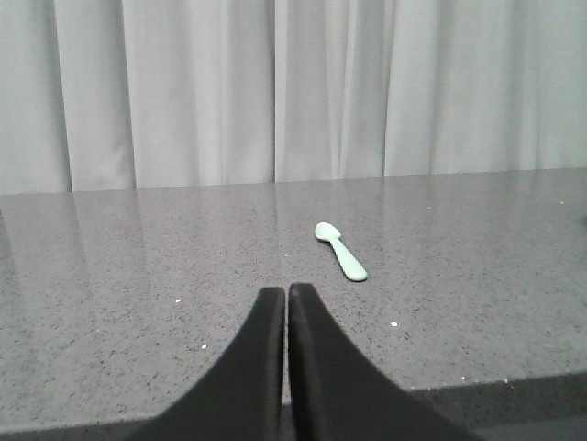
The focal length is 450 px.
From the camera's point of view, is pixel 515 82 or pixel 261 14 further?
pixel 515 82

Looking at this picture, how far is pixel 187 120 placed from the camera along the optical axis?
88.7 cm

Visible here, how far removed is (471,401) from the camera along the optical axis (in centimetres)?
31.7

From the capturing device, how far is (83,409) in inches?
11.81

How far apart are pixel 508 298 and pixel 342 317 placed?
161 millimetres

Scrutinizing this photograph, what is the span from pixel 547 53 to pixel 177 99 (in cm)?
76.3

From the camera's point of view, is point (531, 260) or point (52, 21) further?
point (52, 21)

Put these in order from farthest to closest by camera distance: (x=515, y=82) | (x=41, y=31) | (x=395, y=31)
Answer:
(x=515, y=82) > (x=395, y=31) > (x=41, y=31)

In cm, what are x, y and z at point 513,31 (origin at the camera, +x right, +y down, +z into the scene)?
(45.5, -33.6, 90.9)

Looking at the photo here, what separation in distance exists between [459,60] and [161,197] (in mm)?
655

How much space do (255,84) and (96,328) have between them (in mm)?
598

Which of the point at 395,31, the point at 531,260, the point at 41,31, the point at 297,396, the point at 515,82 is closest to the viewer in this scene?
the point at 297,396

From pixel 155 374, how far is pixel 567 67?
39.59 inches

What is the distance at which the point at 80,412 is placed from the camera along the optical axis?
11.70 inches

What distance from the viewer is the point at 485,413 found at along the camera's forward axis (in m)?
0.321

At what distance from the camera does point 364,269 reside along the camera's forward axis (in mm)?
498

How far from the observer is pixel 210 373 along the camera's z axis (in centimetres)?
7.7

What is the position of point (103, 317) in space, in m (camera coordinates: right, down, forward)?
(-0.163, 0.105, 0.412)

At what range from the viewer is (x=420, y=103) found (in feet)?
2.988

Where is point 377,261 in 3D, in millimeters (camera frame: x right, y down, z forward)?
(107, 69, 520)

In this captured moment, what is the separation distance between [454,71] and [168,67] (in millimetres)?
574

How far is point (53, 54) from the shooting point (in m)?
0.824

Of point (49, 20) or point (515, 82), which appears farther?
point (515, 82)
